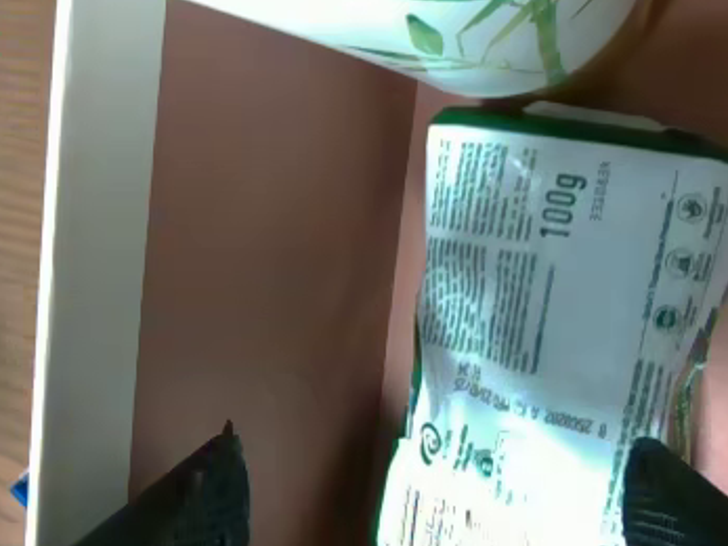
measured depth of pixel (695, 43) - 123 millimeters.
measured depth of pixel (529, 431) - 113 millimeters.
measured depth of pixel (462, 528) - 122 millimeters.
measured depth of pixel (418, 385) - 123 millimeters.
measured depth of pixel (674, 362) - 103 millimeters.
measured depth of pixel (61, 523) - 87 millimeters.
